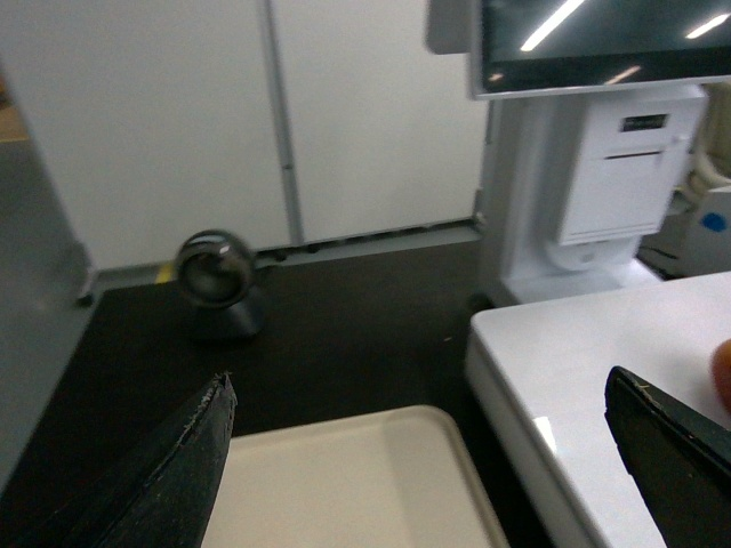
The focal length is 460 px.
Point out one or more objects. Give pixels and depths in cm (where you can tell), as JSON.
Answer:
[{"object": "tray", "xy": [343, 486], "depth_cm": 40.2}, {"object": "scale", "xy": [571, 354]}]

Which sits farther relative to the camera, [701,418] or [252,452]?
[252,452]

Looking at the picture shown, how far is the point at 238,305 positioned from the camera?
563 mm

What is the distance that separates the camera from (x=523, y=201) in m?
0.502

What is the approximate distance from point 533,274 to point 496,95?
25.0 cm

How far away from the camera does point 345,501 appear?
15.40 inches

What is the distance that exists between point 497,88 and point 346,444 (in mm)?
340

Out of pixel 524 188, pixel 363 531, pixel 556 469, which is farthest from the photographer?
pixel 524 188

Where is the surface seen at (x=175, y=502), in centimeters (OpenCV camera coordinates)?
(-3.4, 3.7, 7.7)

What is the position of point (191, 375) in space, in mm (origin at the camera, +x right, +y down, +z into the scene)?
(-211, 102, 522)

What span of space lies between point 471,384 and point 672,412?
406 millimetres

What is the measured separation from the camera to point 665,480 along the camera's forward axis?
0.082m

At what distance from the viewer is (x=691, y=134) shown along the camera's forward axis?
1.478 ft

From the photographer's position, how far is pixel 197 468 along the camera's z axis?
0.083m

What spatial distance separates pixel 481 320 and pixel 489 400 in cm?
7.6

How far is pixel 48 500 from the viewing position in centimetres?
40.3

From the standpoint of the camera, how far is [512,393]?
379 millimetres

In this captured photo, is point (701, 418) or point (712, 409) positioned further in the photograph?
point (712, 409)
